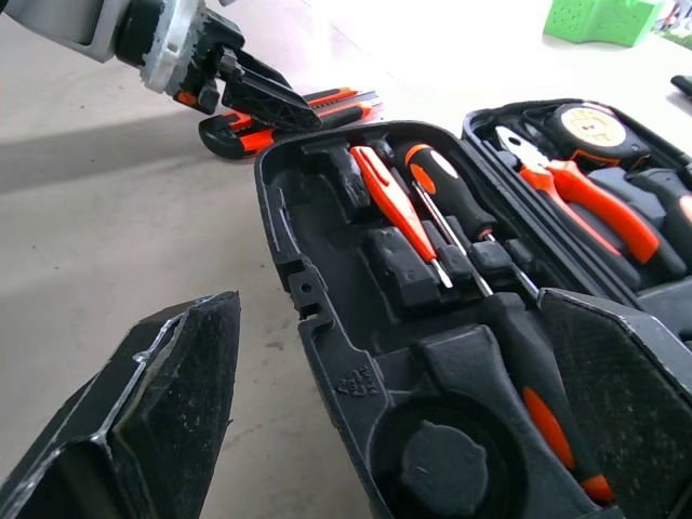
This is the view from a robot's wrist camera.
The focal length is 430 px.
Estimate the distance from the camera to pixel (287, 266).
A. 15.2 inches B. 8.4 inches C. 27.5 inches D. 49.9 inches
Answer: B
How far is pixel (204, 263) from where the picture was taken?
A. 5.5 inches B. 3.1 inches C. 9.7 inches
Answer: C
Looking at this photo, what's the depth of pixel (217, 40)?
A. 63.6 inches B. 35.0 inches C. 10.6 inches D. 19.3 inches
Answer: C
Give me the range from the camera to pixel (84, 225).
A. 5.0 inches B. 10.4 inches C. 2.4 inches
Answer: B
camera to pixel (423, 138) distance pls
A. 8.0 inches B. 16.9 inches C. 11.6 inches D. 24.6 inches
Answer: C
depth from camera for pixel (351, 344)
A. 0.9 inches B. 3.8 inches C. 8.0 inches D. 1.8 inches
Answer: C
Is pixel (430, 255) less than 20 inches away from where the picture was taken?
A. No B. Yes
Answer: B
